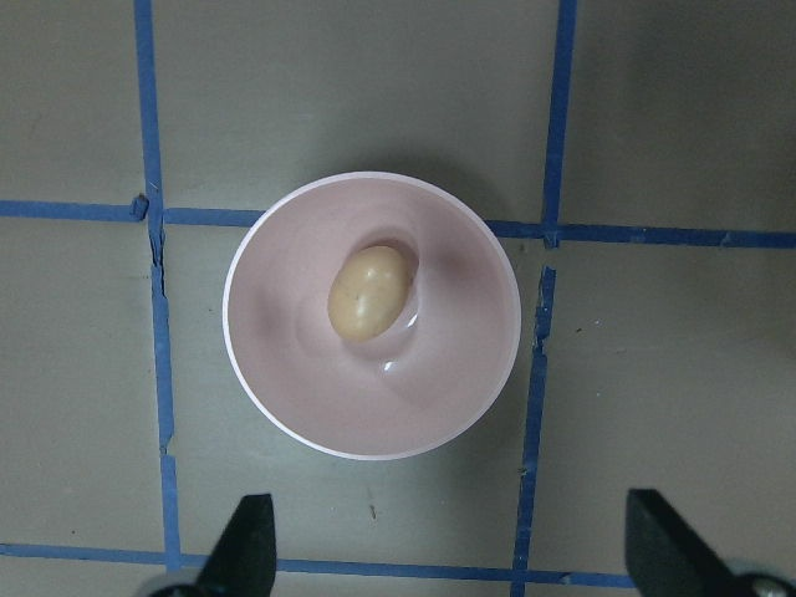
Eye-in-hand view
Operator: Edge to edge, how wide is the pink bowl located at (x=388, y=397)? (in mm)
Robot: Roughly 149mm.
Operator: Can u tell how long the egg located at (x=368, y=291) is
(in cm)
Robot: Roughly 5.8cm.
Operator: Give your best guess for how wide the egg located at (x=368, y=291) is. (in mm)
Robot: Roughly 41mm.
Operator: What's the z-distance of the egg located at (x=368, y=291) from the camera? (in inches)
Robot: Roughly 12.5in.
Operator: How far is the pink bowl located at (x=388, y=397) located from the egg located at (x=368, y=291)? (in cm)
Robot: Roughly 6.4cm.
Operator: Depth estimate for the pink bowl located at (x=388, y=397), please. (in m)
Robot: Roughly 0.334m.
